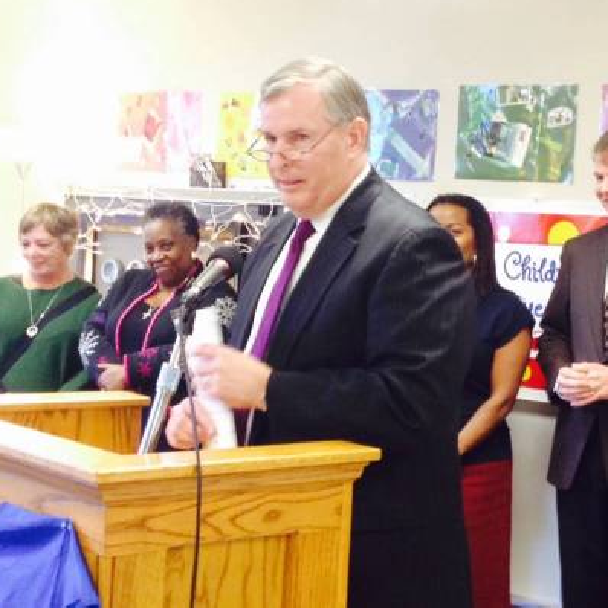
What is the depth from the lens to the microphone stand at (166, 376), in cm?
189.9
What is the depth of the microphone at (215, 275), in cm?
194.7
